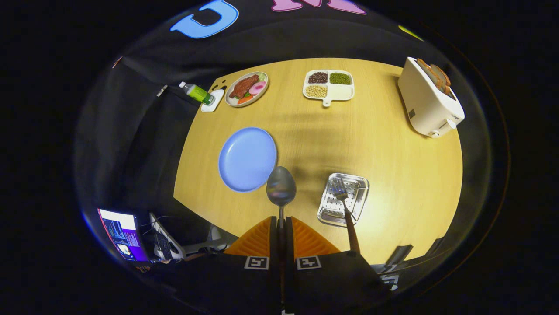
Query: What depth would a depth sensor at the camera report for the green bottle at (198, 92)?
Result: 50.0 centimeters.
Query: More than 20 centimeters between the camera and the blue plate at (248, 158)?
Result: Yes.
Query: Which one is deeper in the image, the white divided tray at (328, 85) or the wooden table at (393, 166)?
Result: The white divided tray.
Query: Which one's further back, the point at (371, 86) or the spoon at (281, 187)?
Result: The point at (371, 86).
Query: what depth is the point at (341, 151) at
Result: 32.8 centimeters.
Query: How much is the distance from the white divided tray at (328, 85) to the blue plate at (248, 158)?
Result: 35.9 centimeters.
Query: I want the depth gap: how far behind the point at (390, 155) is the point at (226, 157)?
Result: 17.4 centimeters.
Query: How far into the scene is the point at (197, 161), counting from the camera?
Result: 53.5 centimeters.
